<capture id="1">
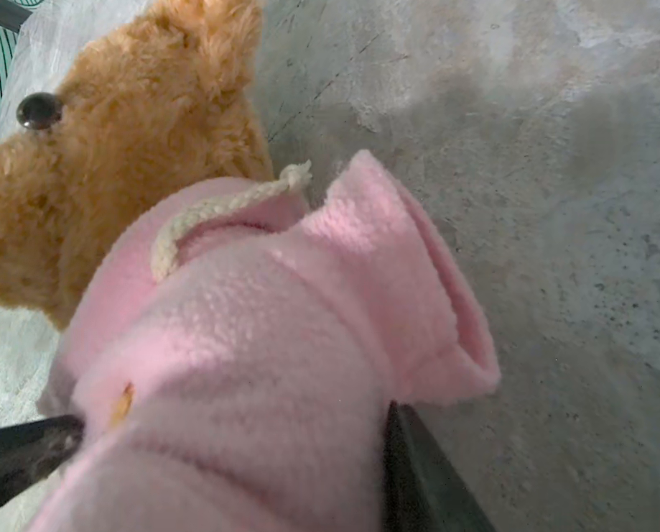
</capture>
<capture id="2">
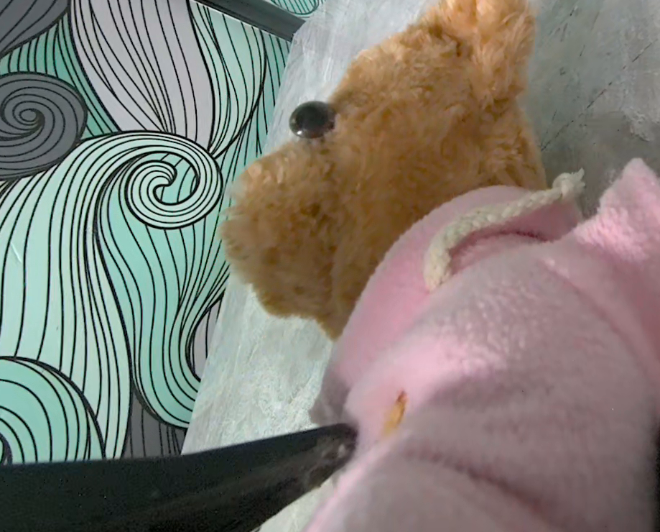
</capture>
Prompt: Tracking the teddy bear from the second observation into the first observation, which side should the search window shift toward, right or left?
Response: left

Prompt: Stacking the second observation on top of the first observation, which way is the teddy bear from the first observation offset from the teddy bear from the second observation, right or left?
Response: left

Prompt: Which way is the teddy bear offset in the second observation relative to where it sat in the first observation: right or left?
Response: right

